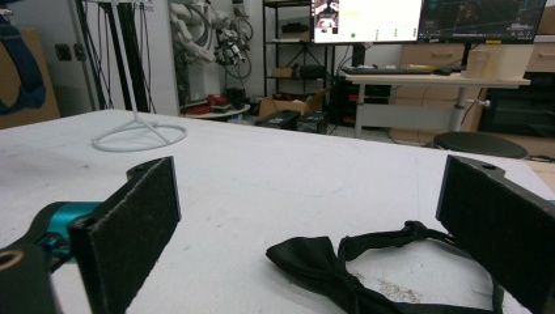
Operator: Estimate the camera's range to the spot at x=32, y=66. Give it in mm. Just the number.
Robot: 259
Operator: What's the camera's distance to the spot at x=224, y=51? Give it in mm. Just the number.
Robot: 2905
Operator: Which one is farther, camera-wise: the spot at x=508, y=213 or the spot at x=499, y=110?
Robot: spot at x=499, y=110
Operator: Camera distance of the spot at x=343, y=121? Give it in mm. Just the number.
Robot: 2864
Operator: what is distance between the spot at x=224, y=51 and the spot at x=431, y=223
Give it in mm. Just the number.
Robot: 2978
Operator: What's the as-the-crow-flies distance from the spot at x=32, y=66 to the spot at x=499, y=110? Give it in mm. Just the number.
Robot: 2643
